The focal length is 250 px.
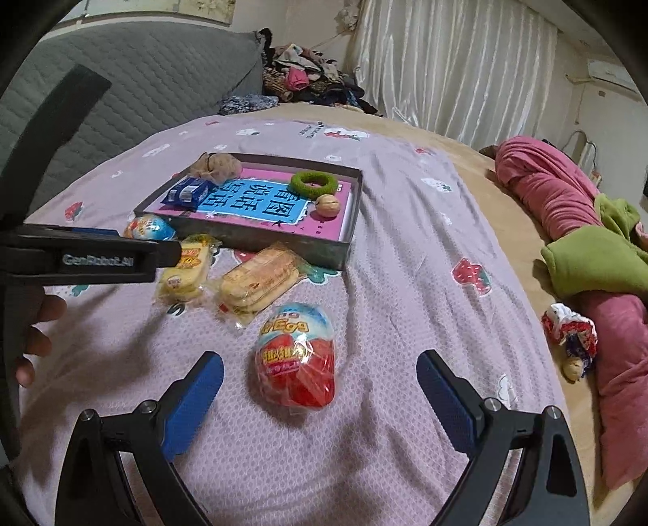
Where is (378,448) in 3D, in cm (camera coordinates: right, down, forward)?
(3.7, 10.9, 13.5)

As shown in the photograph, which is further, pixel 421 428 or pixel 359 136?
pixel 359 136

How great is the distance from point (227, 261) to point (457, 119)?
108.64 inches

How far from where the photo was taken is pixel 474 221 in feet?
1.298

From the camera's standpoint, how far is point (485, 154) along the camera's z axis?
1261mm

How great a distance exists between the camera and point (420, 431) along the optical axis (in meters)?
0.143

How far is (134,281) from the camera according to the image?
9.3 cm

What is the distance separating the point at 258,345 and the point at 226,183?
0.346m

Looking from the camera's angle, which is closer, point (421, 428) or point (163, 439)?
point (163, 439)

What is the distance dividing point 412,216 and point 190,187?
1.146ft

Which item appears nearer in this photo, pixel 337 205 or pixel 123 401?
pixel 123 401

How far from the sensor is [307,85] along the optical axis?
1.334 m

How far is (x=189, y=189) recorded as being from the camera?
318mm

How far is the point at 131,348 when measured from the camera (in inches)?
6.37

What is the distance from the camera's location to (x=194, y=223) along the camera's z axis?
26.6 cm

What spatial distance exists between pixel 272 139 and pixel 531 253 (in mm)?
667

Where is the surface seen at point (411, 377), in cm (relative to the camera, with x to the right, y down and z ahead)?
(7.0, 7.4, 17.5)

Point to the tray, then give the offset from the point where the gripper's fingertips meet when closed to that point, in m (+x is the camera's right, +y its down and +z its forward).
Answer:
(259,239), offset (-0.070, -0.085, 0.137)
